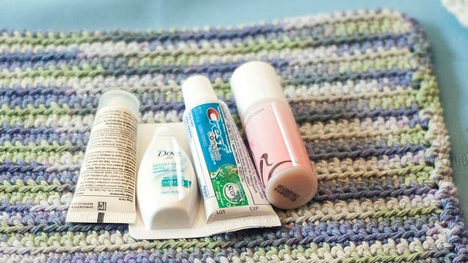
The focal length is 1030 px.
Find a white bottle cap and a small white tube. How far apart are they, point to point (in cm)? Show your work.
White bottle cap: at (254, 85), depth ≈ 52.2 cm
Small white tube: at (109, 163), depth ≈ 50.2 cm
Difference across the image ≈ 8.2 cm
Depth difference = 52.2 - 50.2 = 2.0 cm
Total distance = √(difference across the image² + depth difference²) = √(8.2² + 2.0²) = 8.4 cm
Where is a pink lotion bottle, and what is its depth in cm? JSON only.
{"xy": [273, 136], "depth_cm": 50.3}
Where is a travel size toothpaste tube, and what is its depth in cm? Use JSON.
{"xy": [222, 163], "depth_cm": 49.8}
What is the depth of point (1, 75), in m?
0.550
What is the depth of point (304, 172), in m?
0.494
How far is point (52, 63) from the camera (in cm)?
55.7
